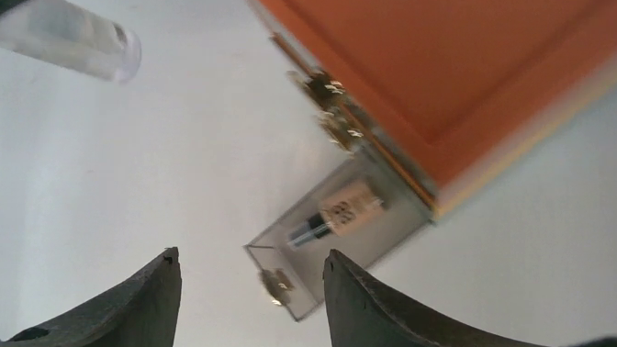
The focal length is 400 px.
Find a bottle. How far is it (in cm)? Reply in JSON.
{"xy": [349, 207], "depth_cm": 34.1}
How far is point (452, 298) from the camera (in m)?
0.338
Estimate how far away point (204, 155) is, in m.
0.452
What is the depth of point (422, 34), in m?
0.157
